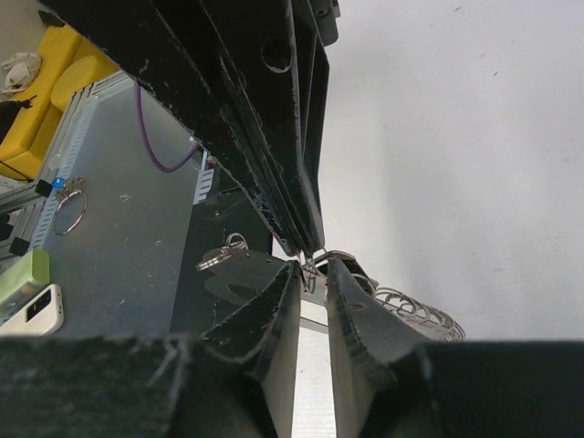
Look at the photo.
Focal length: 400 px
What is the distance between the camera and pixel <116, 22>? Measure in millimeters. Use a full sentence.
The estimated depth of pixel <116, 22> from the camera is 94 mm.
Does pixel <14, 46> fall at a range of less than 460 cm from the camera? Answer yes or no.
Yes.
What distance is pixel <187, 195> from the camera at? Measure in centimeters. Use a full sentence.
The camera sees pixel <187, 195> at a depth of 57.7 cm.
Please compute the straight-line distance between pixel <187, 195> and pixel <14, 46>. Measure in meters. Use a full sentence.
distance from pixel <187, 195> to pixel <14, 46> is roughly 2.723 m
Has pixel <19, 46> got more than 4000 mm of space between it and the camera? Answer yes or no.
No.
